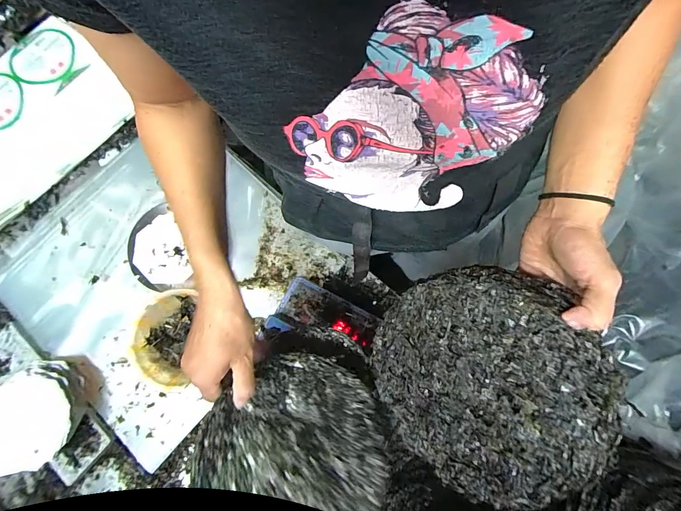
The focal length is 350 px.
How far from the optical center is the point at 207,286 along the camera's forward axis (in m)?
0.339

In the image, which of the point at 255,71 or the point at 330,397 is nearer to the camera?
the point at 255,71

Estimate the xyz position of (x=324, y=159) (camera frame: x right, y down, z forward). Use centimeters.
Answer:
(-1.2, -6.9, 24.5)

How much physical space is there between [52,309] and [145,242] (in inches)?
10.17

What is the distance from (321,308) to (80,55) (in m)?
0.862

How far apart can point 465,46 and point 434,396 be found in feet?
1.015

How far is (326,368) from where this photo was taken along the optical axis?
418 millimetres

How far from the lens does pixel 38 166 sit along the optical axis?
2.982ft

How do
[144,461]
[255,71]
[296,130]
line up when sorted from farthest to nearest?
[144,461]
[296,130]
[255,71]

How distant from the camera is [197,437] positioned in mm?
692

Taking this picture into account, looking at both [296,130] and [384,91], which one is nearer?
[384,91]

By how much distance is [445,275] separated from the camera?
0.349 metres

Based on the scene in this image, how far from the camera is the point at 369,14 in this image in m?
0.164

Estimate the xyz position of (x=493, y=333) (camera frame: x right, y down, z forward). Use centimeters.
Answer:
(13.6, 6.8, 32.1)

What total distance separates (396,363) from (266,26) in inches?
13.15

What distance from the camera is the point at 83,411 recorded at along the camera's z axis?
2.173 ft

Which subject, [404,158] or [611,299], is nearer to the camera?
[404,158]

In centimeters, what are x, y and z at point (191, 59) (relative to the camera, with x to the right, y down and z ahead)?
(-8.4, -11.0, 18.8)

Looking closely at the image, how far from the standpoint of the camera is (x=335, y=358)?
423mm

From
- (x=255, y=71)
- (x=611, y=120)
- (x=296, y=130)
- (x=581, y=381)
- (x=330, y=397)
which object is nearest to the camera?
(x=255, y=71)

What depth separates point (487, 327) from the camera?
1.062 ft

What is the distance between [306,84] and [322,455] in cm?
37.0

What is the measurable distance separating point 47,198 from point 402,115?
0.918 metres
